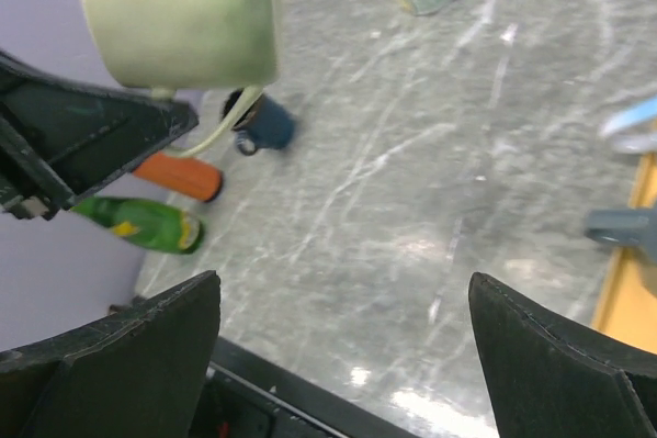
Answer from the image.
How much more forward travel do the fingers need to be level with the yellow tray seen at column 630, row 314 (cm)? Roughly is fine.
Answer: 8
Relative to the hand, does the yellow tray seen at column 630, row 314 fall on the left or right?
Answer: right
